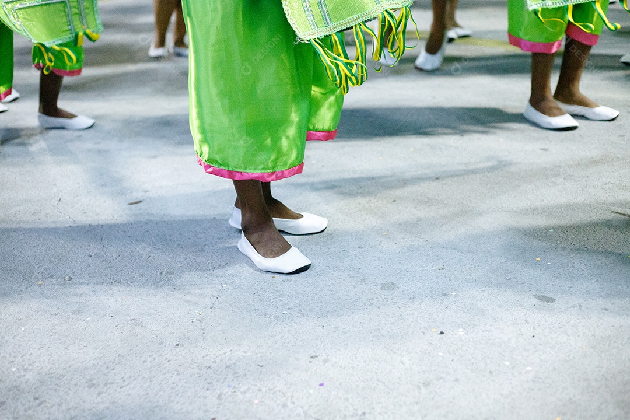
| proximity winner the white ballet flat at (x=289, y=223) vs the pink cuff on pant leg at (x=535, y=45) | The white ballet flat. |
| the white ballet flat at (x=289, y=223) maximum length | 0.8 feet. |
